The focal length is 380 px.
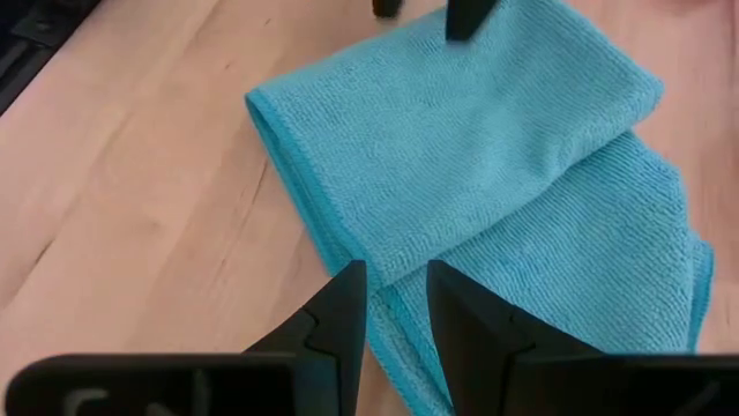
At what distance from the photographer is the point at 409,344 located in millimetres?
139

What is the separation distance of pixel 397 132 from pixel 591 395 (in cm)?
13.4

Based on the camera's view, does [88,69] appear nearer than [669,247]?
No

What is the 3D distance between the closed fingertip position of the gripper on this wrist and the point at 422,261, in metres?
0.04

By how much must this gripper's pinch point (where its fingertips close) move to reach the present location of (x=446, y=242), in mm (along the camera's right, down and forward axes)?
(20, -6, 36)

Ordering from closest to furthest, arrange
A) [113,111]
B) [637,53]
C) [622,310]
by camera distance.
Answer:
[622,310], [113,111], [637,53]

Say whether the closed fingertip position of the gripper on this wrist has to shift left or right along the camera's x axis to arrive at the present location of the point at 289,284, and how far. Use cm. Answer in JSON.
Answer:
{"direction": "left", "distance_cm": 4.2}

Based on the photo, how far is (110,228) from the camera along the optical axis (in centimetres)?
15.5

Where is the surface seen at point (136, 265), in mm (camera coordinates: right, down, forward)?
(-93, 22, 150)

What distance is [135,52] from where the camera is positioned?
7.41 inches

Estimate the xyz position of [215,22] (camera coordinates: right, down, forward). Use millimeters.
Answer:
(-81, -100, 198)

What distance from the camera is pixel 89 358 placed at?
3.5 centimetres

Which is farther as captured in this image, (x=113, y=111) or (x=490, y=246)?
(x=113, y=111)

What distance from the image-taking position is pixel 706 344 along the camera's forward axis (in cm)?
14.9

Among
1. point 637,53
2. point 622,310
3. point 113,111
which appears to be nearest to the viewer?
point 622,310

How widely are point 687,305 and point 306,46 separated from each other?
0.667 feet

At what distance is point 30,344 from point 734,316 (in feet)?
0.91

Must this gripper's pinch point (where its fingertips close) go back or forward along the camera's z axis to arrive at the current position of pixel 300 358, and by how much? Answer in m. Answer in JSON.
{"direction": "back", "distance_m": 0.073}

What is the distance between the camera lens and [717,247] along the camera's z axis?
16.4 cm

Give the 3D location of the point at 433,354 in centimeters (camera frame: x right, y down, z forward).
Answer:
(2.4, 5.3, 13.6)

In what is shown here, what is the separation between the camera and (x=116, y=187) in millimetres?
161

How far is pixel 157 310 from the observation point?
14.4 cm

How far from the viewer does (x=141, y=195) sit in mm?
161

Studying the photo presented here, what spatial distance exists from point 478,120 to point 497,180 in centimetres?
3.1

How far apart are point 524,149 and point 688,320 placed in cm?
9.0

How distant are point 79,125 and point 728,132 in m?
0.32
